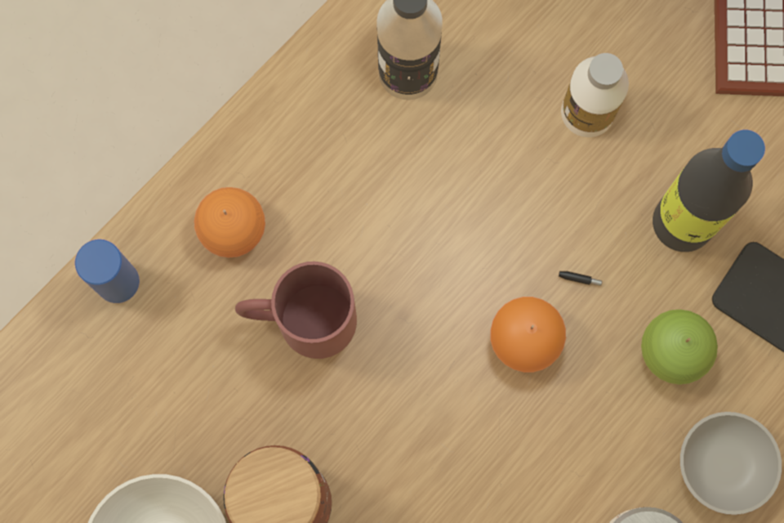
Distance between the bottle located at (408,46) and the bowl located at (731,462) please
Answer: Roughly 0.48 m
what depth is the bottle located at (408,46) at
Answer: Roughly 1.17 m
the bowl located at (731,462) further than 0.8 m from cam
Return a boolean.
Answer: True
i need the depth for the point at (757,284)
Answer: Roughly 1.24 m
